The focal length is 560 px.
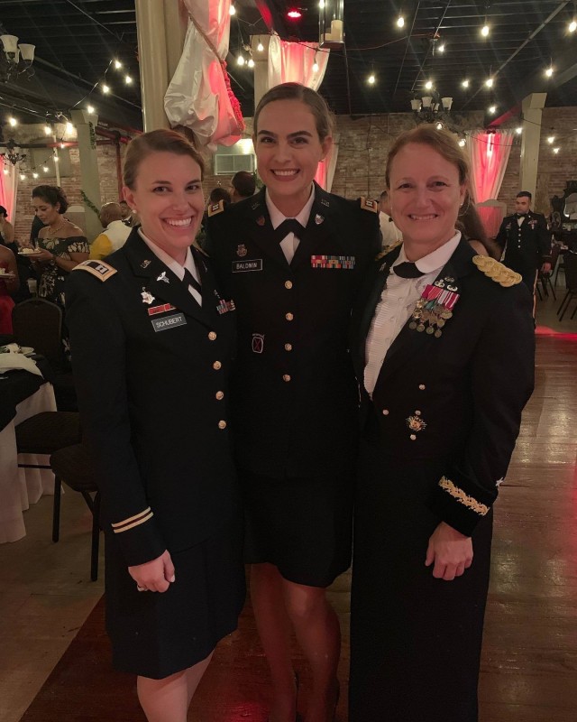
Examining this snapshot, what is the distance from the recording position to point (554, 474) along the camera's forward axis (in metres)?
3.54

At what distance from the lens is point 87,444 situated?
4.07 feet

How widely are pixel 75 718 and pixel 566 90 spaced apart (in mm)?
13350

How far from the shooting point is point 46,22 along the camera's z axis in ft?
24.5

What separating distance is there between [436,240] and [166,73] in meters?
1.68

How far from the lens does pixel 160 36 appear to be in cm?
234

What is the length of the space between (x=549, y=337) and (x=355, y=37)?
5149mm

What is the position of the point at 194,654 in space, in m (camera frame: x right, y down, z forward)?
(-0.24, 0.74, 1.40)

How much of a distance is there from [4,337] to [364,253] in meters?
3.11

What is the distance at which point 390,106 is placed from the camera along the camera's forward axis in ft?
43.0

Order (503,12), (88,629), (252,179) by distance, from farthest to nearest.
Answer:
(503,12) > (252,179) > (88,629)

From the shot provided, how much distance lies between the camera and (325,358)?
153 centimetres

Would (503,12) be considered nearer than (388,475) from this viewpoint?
No

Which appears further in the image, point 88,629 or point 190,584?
point 88,629

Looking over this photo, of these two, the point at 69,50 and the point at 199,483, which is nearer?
the point at 199,483

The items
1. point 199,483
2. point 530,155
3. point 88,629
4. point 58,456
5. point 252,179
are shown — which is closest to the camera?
point 199,483

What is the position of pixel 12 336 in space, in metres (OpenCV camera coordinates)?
(-1.98, -0.18, 3.98)

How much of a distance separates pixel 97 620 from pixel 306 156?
1962 mm

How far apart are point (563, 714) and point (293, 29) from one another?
7.08 metres

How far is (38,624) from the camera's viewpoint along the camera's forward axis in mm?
2256

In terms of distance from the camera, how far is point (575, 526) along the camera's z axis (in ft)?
9.64

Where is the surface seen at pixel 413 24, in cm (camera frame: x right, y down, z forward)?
(171, -461, 764)

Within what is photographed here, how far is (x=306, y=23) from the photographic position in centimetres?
718
